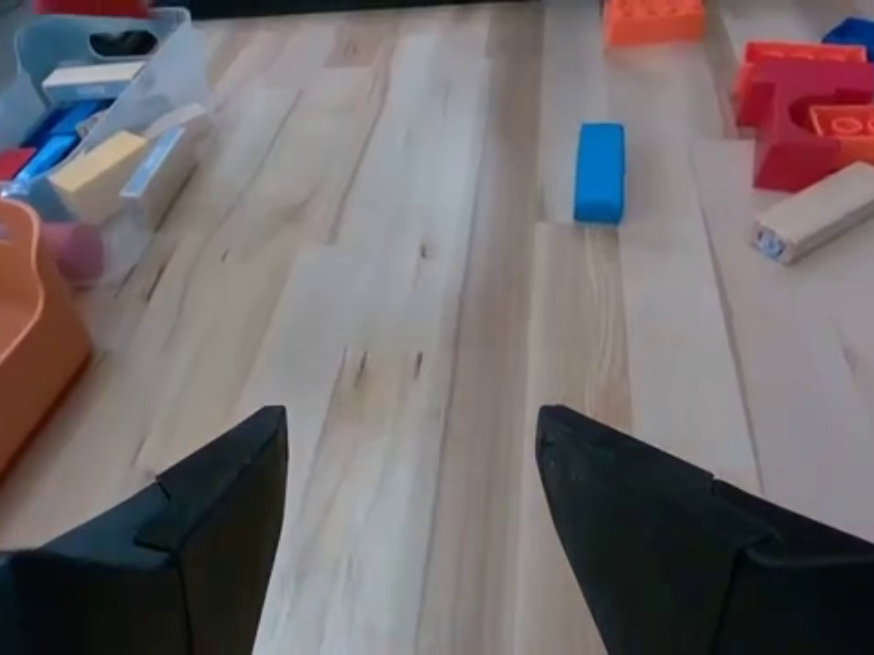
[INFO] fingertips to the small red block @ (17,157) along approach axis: 0.31 m
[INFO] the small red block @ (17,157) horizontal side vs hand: left
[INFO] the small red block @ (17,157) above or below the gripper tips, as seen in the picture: above
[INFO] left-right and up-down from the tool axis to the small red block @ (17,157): 0.24 m left, then 0.03 m up
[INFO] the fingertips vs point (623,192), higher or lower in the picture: lower
